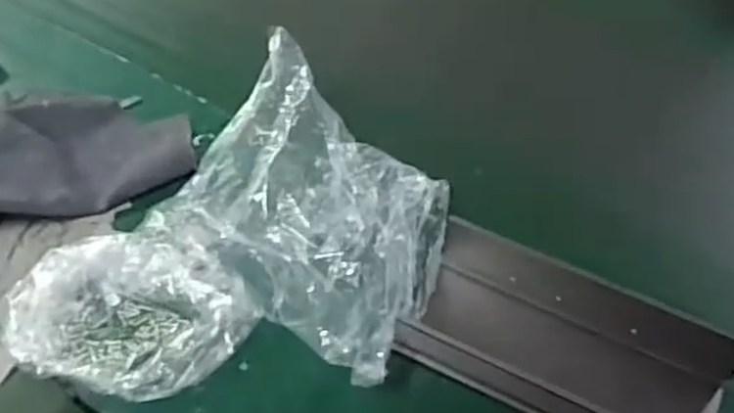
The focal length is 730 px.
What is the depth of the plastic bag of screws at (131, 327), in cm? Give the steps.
Opposite edges: (6, 297), (261, 316)
Actual size ≈ 19.4 cm
Size in pixels = √((261 − 6)² + (316 − 297)²) = 256 px
Distance = focal length × actual size / size in pixels = 730 × 19.4 / 256 = 55.3 cm
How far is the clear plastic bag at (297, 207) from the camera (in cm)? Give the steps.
Opposite edges: (220, 132), (432, 290)
Actual size ≈ 21.8 cm
Size in pixels = √((432 − 220)² + (290 − 132)²) = 264 px
Distance = focal length × actual size / size in pixels = 730 × 21.8 / 264 = 60.3 cm
